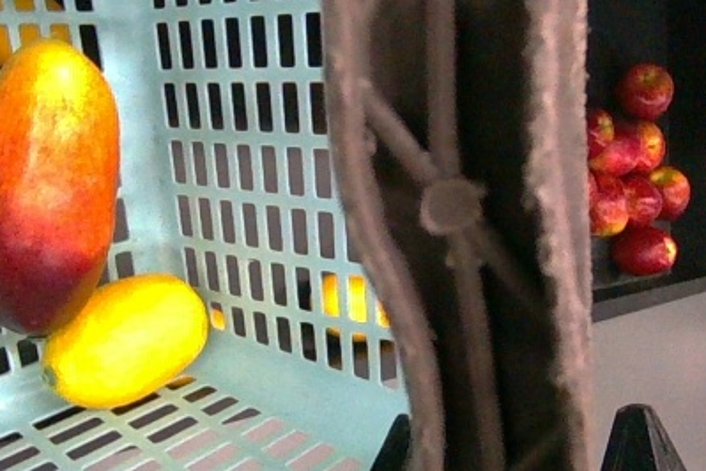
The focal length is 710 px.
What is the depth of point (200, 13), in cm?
30.8
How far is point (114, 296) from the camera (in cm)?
32.4
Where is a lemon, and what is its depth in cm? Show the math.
Position in the image: (128, 342)
Edge pixels: (69, 401), (187, 283)
Size in pixels = sqrt((187 - 69)**2 + (401 - 283)**2) = 167 px
Real size ~ 7.5 cm
Depth = focal length * real size / size in pixels = 710 * 7.5 / 167 = 31.9 cm
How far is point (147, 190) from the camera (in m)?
0.350
